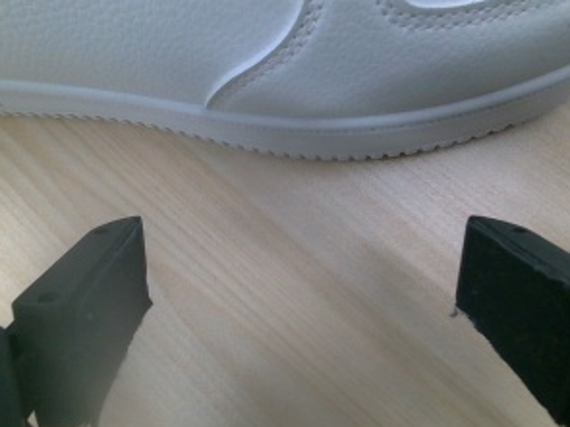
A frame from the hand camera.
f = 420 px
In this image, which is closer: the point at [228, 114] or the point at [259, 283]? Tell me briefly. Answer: It looks like the point at [228, 114] is nearer.
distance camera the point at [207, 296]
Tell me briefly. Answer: The depth is 143 millimetres.
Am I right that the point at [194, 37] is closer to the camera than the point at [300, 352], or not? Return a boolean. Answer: True
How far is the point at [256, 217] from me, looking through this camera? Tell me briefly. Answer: That's 144 millimetres.
